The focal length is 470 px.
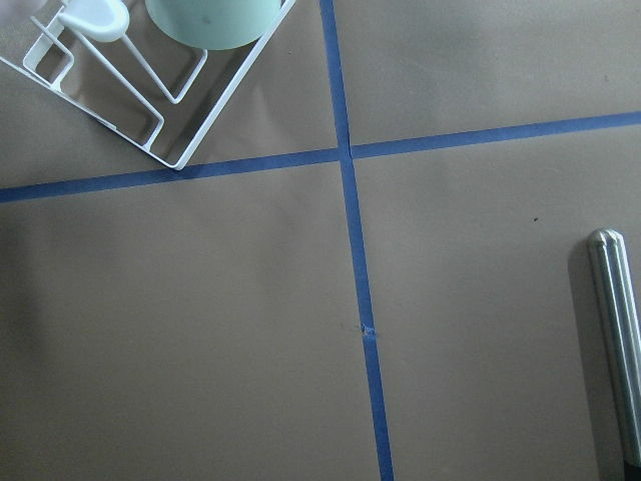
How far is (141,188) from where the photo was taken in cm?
34.1

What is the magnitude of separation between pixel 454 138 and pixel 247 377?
0.23 m

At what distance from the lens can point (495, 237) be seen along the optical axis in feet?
1.15

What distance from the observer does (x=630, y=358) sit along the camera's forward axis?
0.33 m

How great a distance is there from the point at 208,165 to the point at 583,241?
0.29 meters

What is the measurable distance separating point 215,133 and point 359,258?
5.52 inches

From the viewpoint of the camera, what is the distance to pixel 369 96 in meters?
0.35

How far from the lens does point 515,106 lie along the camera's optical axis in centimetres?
35.2

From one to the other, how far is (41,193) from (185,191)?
0.342ft

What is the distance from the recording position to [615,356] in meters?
0.34

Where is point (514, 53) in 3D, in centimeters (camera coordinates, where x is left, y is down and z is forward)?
(-14.6, -14.3, 35.2)

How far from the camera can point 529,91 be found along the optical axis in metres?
0.35

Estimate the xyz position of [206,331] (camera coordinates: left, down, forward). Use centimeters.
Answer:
(8.4, 6.5, 34.3)

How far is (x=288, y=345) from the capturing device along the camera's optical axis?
345 mm

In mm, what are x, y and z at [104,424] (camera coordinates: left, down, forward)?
(158, 132, 340)

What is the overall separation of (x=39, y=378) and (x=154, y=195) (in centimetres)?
15.7

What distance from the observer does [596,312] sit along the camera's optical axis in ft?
1.16

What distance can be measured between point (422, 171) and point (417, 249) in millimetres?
58
